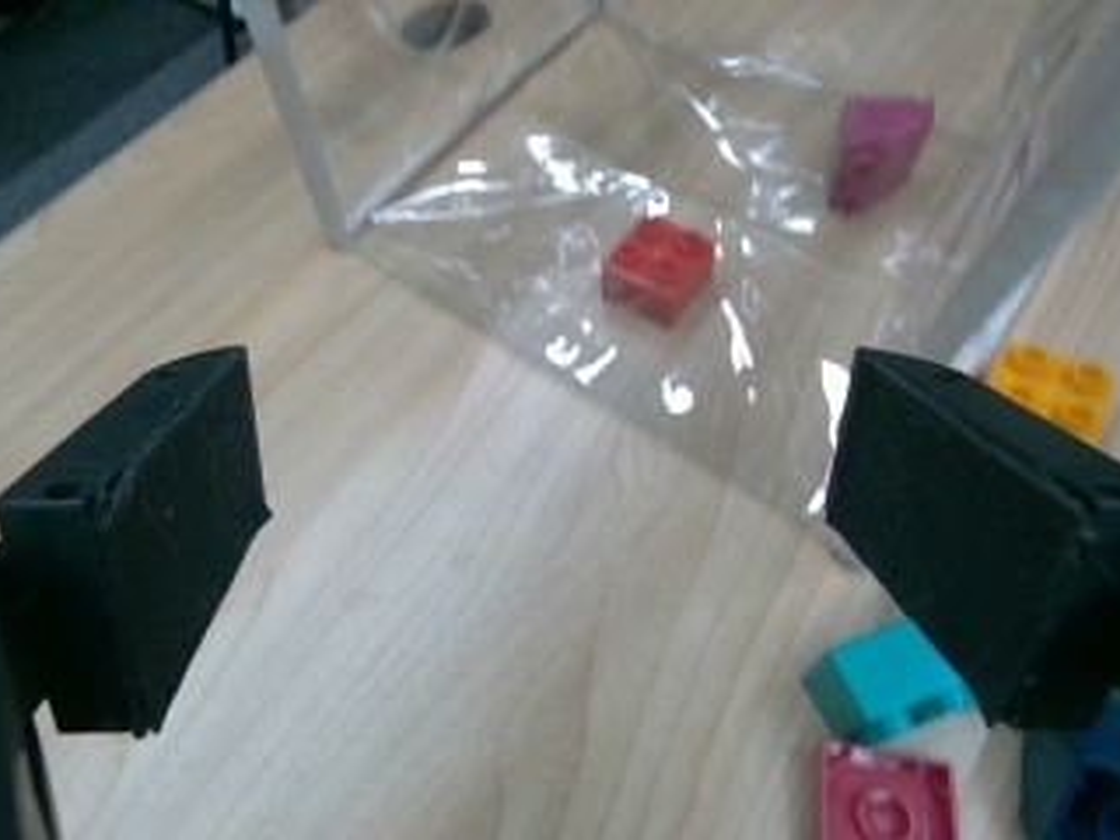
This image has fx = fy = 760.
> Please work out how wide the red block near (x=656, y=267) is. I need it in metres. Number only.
0.034
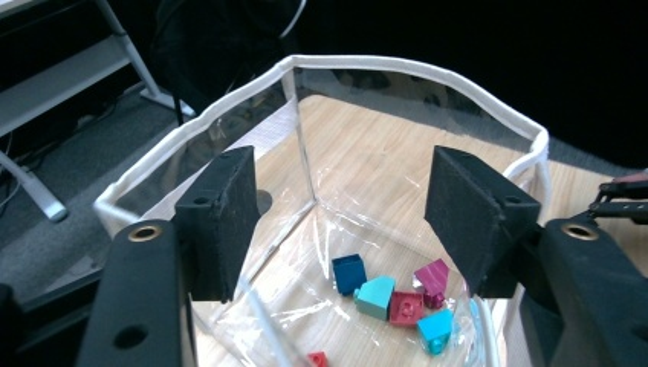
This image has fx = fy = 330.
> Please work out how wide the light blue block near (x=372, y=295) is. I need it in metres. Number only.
0.032
